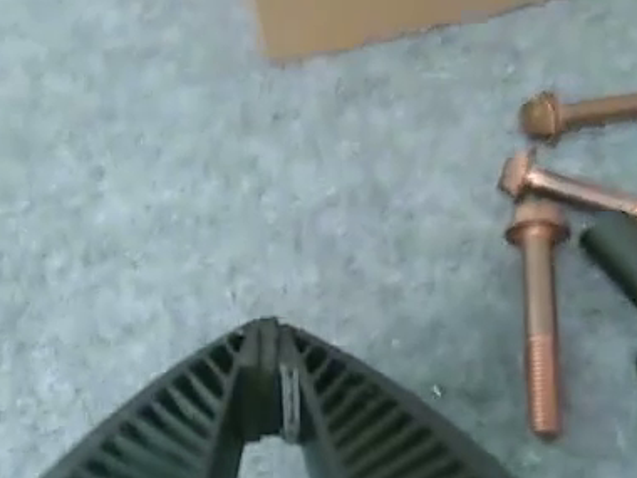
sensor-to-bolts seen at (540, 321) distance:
23.4 cm.
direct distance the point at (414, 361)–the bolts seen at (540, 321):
4.1 cm.
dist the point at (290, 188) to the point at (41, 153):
10.3 cm.
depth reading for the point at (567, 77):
29.9 cm.
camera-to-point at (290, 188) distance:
28.1 cm.
